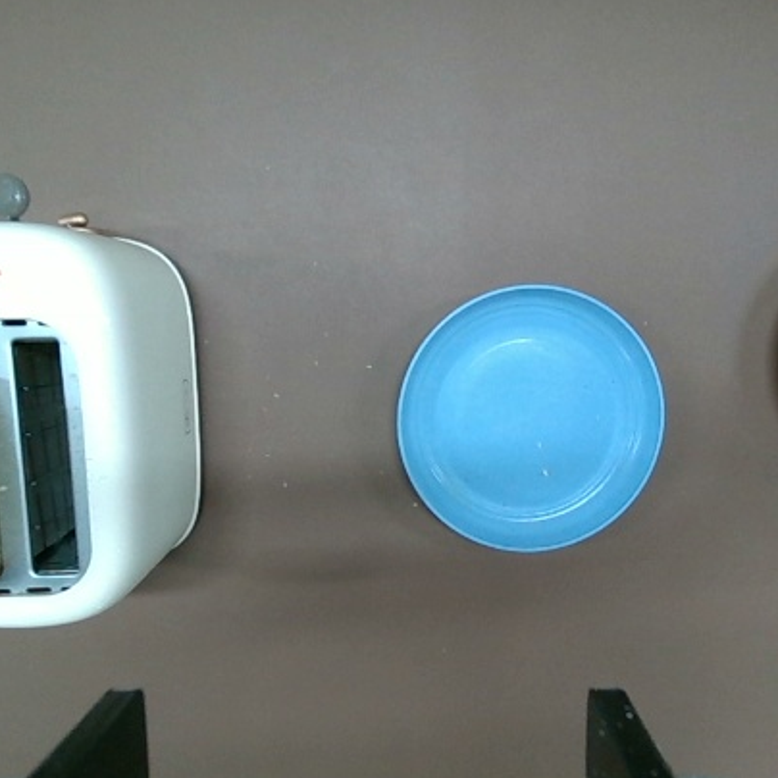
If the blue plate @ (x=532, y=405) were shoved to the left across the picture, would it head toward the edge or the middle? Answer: the middle
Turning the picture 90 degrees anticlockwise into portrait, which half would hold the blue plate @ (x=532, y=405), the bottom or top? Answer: top
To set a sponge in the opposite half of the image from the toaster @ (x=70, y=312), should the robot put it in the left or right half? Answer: right
